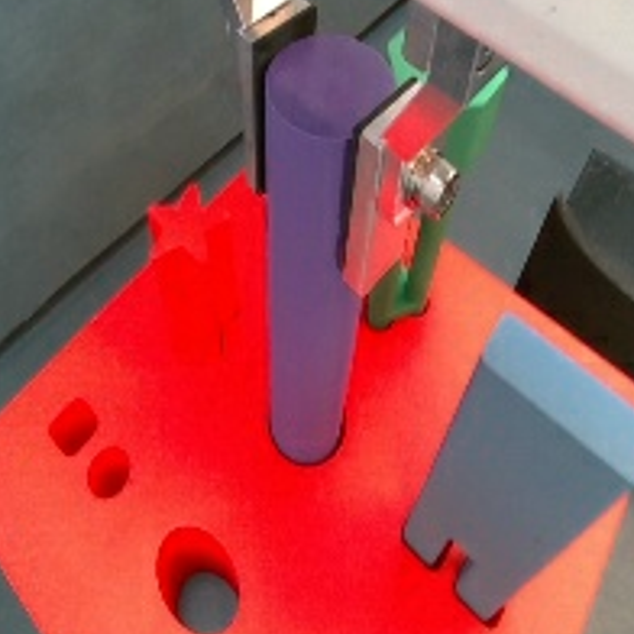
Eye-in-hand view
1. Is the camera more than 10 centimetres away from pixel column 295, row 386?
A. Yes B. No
A.
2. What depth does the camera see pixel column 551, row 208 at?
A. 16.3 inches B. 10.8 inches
B.
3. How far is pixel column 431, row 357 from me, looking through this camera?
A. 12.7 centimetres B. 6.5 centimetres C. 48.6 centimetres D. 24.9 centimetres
D.
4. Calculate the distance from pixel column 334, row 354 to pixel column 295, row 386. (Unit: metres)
0.021 metres
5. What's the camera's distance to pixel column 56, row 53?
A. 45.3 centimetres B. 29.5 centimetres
B.
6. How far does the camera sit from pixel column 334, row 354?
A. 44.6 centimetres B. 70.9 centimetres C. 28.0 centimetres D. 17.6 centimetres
D.
